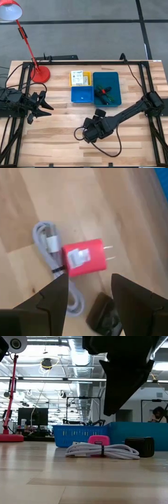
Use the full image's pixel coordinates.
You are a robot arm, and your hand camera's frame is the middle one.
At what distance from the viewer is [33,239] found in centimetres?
15.3

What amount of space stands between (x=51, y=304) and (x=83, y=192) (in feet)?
0.524

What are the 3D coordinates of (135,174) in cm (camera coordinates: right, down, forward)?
(7.0, -10.5, 21.0)

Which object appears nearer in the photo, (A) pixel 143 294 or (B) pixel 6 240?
(A) pixel 143 294

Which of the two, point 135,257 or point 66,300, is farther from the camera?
point 135,257

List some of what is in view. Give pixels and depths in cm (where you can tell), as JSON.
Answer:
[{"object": "small black adapter", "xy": [102, 309], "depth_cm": 16.5}, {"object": "coiled white cable", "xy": [48, 247]}, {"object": "pink wall charger", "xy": [85, 257], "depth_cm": 14.7}]

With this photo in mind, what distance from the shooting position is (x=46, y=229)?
0.157 meters

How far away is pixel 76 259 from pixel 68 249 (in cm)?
1.2

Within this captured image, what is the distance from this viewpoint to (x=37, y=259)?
16.8 cm

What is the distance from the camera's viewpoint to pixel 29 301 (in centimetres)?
6.4

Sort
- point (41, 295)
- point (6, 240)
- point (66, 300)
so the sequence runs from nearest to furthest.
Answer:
point (41, 295)
point (66, 300)
point (6, 240)

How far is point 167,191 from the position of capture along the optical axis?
8.16 inches

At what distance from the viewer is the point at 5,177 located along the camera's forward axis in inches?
6.56

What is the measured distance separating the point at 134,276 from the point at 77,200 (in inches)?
4.74

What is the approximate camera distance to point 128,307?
0.080m

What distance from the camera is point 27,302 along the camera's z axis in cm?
6.3

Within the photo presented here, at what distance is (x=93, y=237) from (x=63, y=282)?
0.109 metres

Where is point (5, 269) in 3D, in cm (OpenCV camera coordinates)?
(-8.4, 1.9, 15.8)
